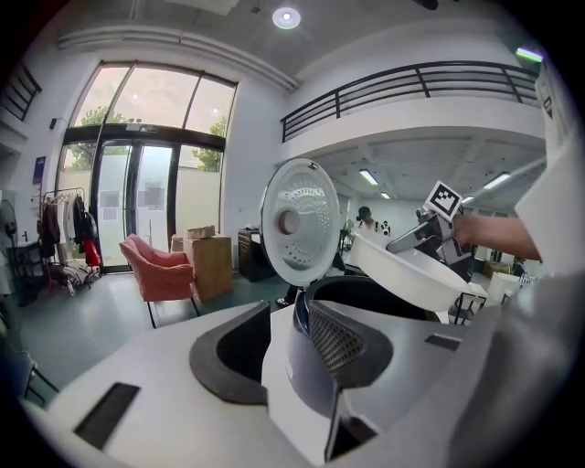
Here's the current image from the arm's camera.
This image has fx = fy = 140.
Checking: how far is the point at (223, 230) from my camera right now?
2.76 meters
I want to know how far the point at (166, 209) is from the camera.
2.13 meters
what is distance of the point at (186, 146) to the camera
2.14 meters
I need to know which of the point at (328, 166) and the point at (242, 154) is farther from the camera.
The point at (328, 166)
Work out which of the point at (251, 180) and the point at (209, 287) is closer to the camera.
The point at (209, 287)
